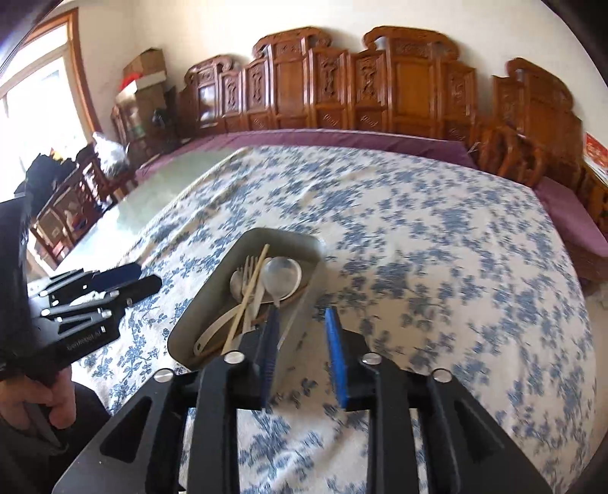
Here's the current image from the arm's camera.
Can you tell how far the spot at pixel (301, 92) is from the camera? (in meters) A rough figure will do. roughly 1.13 m
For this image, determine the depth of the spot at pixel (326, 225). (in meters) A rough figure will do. roughly 0.39 m
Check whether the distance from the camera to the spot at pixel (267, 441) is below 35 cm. yes
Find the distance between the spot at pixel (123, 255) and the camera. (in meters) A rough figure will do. roughly 0.42 m
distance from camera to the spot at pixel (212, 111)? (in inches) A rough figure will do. roughly 56 in
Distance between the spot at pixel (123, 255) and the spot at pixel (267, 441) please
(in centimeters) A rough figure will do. roughly 49 cm
